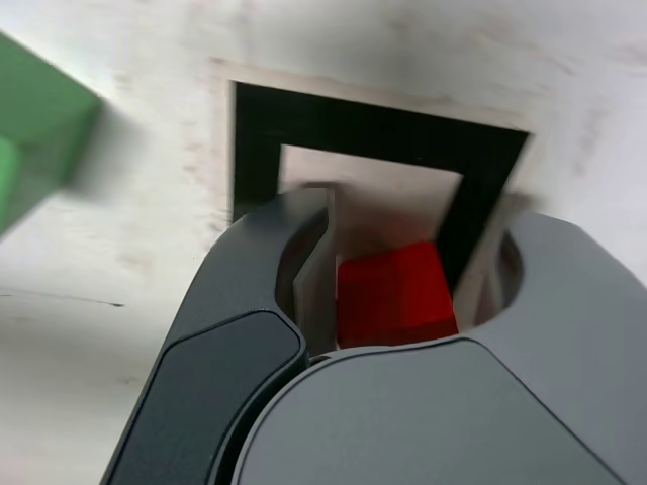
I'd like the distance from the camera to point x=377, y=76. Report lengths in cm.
11.8 centimetres
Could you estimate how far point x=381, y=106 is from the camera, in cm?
12.4 centimetres
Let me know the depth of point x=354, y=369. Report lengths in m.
0.062 metres
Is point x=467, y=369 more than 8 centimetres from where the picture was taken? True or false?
false
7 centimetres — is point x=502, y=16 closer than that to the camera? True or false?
false
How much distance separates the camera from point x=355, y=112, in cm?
12.6 centimetres
